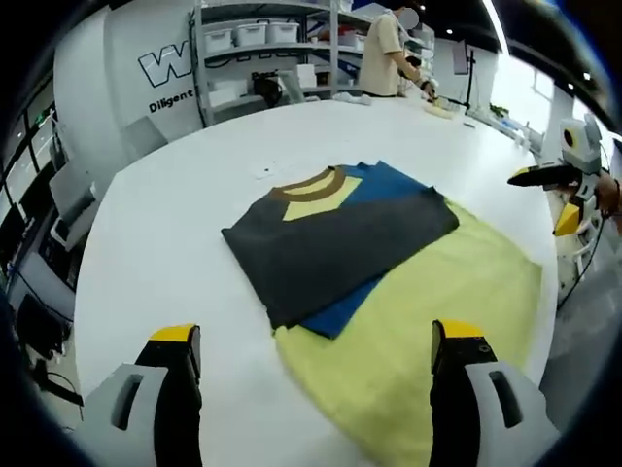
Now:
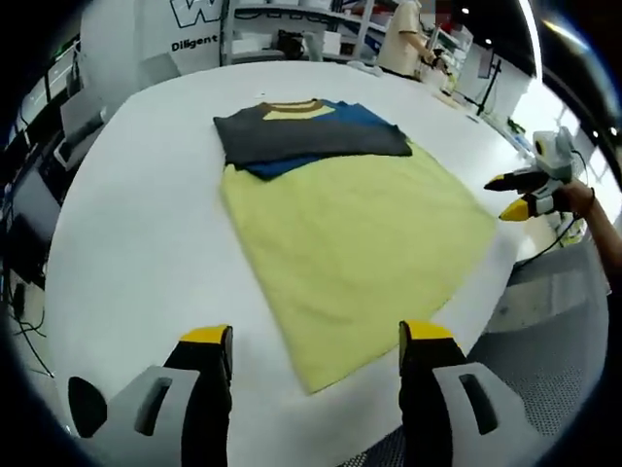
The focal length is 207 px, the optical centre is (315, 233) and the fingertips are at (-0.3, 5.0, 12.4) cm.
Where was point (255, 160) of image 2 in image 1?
[307, 311]
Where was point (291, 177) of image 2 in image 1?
[358, 322]
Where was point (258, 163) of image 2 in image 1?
[313, 315]
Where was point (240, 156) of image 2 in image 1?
[287, 312]
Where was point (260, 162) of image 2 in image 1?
[316, 312]
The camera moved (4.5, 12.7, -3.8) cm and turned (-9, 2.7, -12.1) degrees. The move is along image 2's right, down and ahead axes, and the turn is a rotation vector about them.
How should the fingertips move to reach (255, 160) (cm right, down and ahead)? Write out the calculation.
Same point in image 1: (307, 311)
Lens distortion: too large to triangulate
Depth ≈ 23.0 cm
Right of the camera ≈ -7.3 cm
Down from the camera ≈ -8.8 cm
From the fingertips = (right, down, depth) - fingertips = (-7.3, -8.8, 23.0) - (-0.3, 5.0, 12.4) = (-7.0, -13.8, 10.6) cm
If I closed now, would that point be between the fingertips? no
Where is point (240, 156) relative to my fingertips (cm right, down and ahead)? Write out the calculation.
Same point in image 1: (287, 312)
Lens distortion: too large to triangulate
Depth ≈ 23.0 cm
Right of the camera ≈ -9.2 cm
Down from the camera ≈ -9.5 cm
From the fingertips = (right, down, depth) - fingertips = (-9.2, -9.5, 23.0) - (-0.3, 5.0, 12.4) = (-8.9, -14.5, 10.6) cm
If I closed now, would that point be between the fingertips? no
